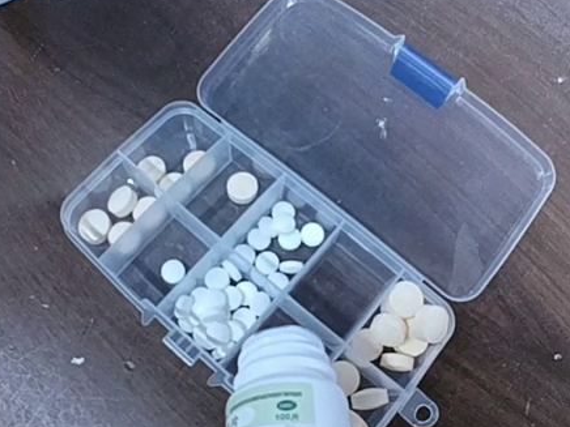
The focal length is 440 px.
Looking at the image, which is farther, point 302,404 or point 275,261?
point 275,261

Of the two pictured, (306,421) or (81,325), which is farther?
(81,325)

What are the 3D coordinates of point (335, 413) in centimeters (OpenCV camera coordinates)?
(1.1, 4.2, 8.6)

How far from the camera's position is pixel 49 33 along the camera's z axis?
0.630ft

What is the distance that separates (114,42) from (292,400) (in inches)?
7.09

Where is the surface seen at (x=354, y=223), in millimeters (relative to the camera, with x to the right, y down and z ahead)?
(23, 3, 148)

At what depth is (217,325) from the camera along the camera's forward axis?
0.137 m

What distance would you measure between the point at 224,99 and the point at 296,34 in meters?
0.051

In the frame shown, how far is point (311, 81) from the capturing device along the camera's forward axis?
0.187m

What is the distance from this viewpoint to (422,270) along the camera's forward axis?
6.19 inches

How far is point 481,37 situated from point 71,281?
0.751 feet

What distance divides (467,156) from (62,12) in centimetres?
21.3

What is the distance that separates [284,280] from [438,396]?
0.069 m

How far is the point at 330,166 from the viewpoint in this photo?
17.1 cm

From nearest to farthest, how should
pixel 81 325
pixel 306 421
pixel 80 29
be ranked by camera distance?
pixel 306 421
pixel 81 325
pixel 80 29

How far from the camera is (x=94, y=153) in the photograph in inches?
6.56

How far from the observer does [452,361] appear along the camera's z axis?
0.476 ft

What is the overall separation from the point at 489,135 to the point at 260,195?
108mm

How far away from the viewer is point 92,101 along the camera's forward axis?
0.579 feet

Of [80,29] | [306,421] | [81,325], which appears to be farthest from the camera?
[80,29]

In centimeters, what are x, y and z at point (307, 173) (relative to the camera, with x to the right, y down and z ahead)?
(0.9, -1.5, 16.9)

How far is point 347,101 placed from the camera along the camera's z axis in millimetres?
184
